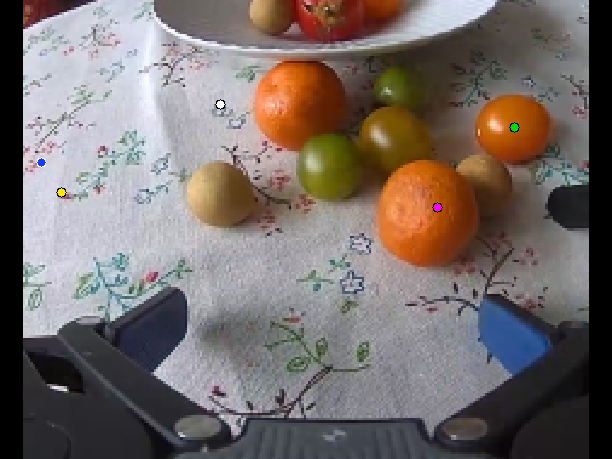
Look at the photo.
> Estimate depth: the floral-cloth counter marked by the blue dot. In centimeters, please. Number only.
21.9
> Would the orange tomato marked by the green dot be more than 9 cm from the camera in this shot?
yes
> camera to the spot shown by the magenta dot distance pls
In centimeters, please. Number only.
14.1
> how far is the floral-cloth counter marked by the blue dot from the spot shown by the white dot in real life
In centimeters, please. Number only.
10.6
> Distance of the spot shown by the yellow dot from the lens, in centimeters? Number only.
20.4
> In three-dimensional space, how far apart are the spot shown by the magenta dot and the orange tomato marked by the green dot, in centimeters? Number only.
6.8
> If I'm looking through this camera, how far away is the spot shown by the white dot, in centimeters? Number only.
23.1
